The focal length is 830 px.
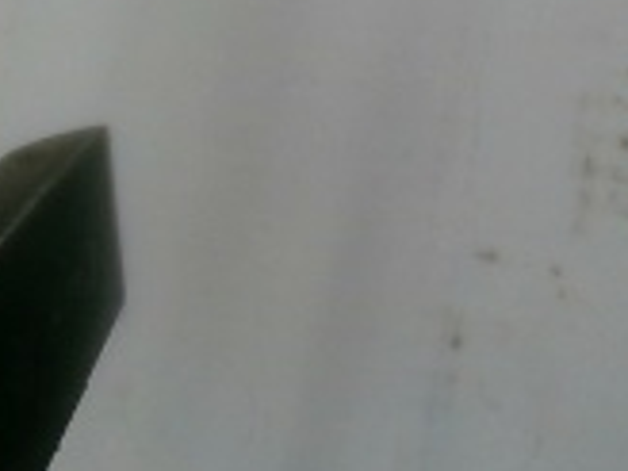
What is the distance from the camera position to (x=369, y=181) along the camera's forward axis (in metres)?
0.292

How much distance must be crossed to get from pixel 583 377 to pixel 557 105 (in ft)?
0.301

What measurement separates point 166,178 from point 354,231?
7.2cm

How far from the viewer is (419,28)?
285mm

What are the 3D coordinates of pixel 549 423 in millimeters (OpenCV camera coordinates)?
(80, 63, 287)

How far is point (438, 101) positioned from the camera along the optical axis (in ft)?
0.935

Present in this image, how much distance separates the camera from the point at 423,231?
0.950ft

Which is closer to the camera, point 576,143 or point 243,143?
point 576,143

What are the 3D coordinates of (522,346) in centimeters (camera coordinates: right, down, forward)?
(7.1, 3.7, 28.6)

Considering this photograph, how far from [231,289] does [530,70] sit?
5.13 inches

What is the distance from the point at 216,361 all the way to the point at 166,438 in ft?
0.113

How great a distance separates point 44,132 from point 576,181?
0.195 m

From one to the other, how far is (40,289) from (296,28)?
0.225 m

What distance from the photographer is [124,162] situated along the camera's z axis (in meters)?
0.309

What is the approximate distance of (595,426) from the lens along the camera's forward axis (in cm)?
28.4

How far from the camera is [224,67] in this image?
29.9cm

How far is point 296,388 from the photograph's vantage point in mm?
303

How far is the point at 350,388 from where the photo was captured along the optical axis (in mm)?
299

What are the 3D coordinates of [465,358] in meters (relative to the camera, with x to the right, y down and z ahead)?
(0.052, 0.041, 0.290)

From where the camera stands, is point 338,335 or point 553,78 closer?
point 553,78
